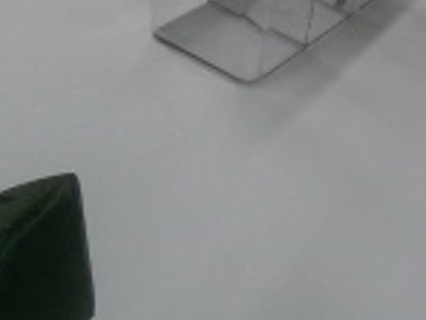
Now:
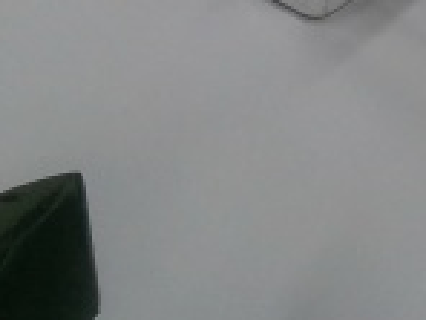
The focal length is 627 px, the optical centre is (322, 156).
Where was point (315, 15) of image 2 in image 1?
[248, 79]
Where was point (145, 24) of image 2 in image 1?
[61, 90]
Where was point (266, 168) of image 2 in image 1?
[192, 259]
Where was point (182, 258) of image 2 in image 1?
out of view
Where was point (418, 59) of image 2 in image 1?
[363, 120]
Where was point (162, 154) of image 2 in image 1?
hidden
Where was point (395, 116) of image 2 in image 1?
[338, 189]
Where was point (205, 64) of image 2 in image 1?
[127, 136]
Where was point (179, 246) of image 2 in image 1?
out of view
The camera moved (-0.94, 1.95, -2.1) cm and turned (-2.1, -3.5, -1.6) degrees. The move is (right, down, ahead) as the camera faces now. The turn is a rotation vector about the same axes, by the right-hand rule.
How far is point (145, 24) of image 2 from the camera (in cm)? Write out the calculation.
In image 1: (61, 90)
Lens distortion: small
With the camera's turn undone = (61, 90) rotated by (2.1, 3.5, 1.6) degrees = (106, 62)
Parallax in x = 106 - 145 = -39 px
Pixels from centre = 106 - 322 = -216 px
Depth = (focal length * move right - pixels from centre * move ahead) / parallax = (627 * (-0.94) - (-216) * (-2.1)) / (-39) = (-589.38 - 453.6) / (-39) = -1042.98 / (-39) = 26.7 cm
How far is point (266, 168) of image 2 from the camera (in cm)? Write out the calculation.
In image 1: (192, 259)
Lens distortion: small
With the camera's turn undone = (192, 259) rotated by (2.1, 3.5, 1.6) degrees = (230, 231)
Parallax in y = 231 - 168 = 63 px
Pixels from centre = 231 - 156 = 75 px
Depth = (focal length * move down - pixels from centre * move ahead) / parallax = (627 * 1.95 - 75 * (-2.1)) / 63 = (1222.65 - (-157.5)) / 63 = 1380.15 / 63 = 21.9 cm
